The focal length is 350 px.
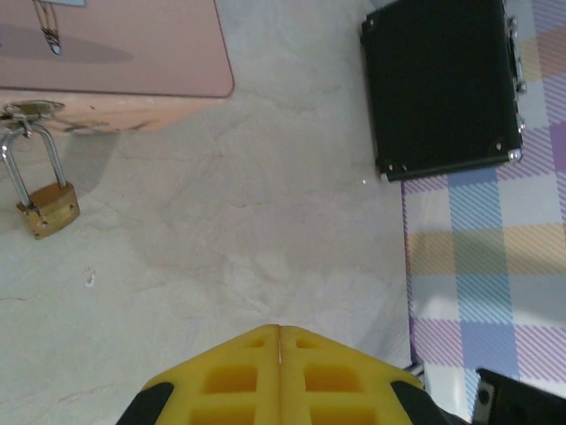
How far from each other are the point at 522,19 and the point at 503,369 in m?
0.651

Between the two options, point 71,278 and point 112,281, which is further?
point 112,281

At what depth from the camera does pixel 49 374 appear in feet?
0.677

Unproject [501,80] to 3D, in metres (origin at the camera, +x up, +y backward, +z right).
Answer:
(0.187, -0.481, 0.313)

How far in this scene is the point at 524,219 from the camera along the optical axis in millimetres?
618

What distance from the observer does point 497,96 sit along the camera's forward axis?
0.483 meters

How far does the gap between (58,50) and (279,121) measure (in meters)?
0.281

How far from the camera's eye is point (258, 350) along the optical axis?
7.6 centimetres

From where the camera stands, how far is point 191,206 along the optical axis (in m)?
0.300

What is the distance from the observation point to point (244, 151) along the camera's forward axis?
359mm

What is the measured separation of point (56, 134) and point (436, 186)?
68.9 cm

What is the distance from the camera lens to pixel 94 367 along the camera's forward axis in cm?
22.6

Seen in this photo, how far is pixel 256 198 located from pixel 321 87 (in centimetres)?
22.6

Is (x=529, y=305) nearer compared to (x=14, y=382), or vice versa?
(x=14, y=382)

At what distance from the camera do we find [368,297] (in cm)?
54.2

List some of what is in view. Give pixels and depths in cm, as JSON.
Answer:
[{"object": "padlock", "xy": [48, 209], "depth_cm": 19.4}]

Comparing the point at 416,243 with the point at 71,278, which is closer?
the point at 71,278

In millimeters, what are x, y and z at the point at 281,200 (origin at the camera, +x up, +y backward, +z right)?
(15, -398, 4)
